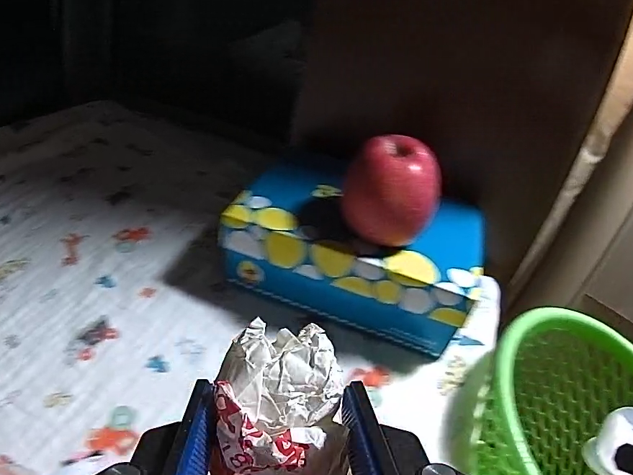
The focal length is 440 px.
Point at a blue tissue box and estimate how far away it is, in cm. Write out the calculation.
Location: (286, 242)
Endpoints: (233, 201), (477, 291)
Span in pixels = √((477 − 233)² + (291 − 201)²) = 260 px
Actual span ≈ 21.8 cm
Depth = focal length × actual span / span in pixels = 440 × 21.8 / 260 = 36.9 cm
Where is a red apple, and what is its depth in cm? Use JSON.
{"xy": [390, 193], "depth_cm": 31.5}
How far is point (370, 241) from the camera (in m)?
0.36
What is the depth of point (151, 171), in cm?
56.3
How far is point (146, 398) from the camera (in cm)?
32.4
